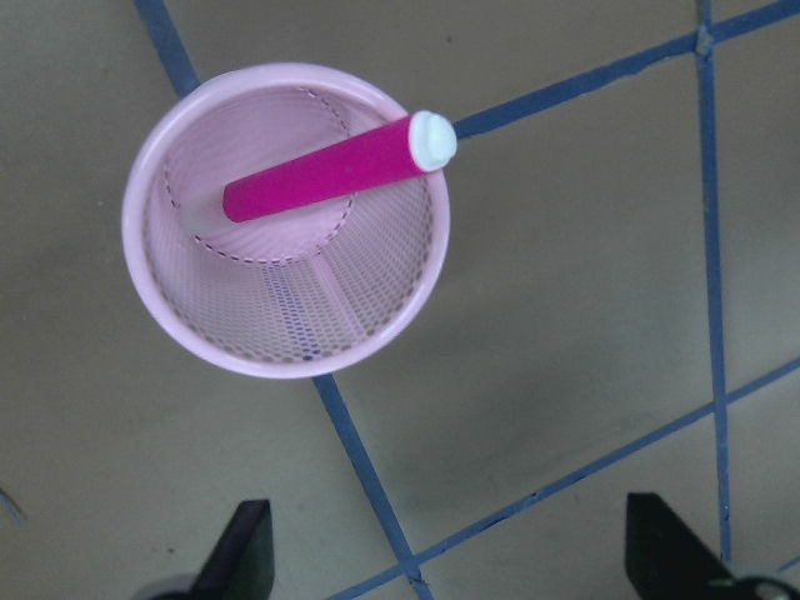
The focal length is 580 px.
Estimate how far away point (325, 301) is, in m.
0.217
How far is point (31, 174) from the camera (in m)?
0.220
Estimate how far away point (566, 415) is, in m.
0.359
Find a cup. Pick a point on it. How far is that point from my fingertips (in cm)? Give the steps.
Where the fingertips would meet: pixel (445, 509), depth ~ 16.0 cm
Cup: pixel (175, 319), depth ~ 16.1 cm
Ahead = object depth - fingertip depth = 16.1 - 16.0 = 0.1 cm
Right of the fingertips ~ -7.4 cm
Down from the fingertips ~ -5.2 cm
Distance = sqrt(ahead**2 + right**2 + down**2) = sqrt(0.1**2 + (-7.4)**2 + (-5.2)**2) = 9.0 cm
